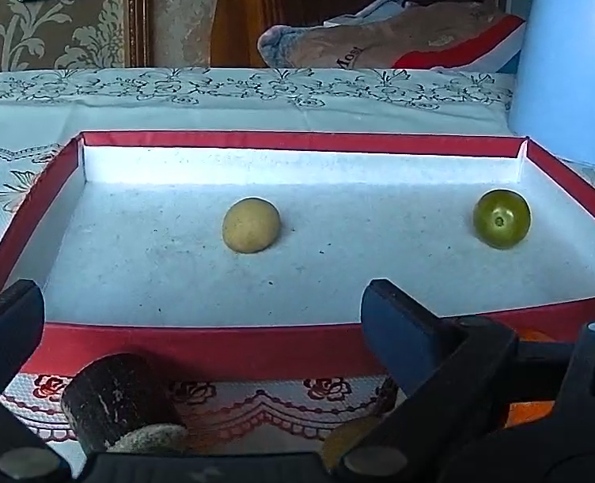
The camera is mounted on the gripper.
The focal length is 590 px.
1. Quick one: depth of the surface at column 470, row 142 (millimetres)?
402 mm
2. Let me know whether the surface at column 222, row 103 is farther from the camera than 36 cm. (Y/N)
Y
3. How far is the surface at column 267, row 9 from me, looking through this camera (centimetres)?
121.3 cm
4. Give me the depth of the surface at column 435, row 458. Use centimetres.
7.1 cm
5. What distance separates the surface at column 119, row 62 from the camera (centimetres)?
105.5 cm
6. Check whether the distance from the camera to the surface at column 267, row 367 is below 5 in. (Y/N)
N
